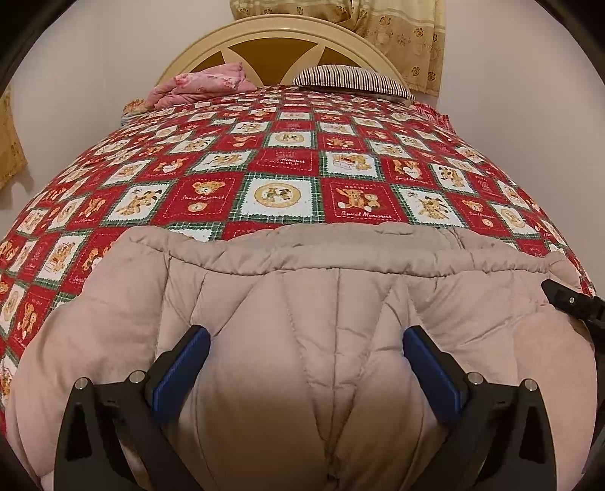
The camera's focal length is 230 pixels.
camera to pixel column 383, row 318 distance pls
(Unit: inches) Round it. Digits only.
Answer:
4
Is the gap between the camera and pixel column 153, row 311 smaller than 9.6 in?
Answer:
Yes
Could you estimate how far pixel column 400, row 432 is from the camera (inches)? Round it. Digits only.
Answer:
3
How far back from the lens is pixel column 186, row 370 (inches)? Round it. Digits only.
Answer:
3
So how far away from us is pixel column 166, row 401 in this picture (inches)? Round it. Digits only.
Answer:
2
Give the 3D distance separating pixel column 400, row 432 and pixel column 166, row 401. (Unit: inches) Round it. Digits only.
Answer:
4
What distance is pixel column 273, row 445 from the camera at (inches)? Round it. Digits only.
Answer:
3
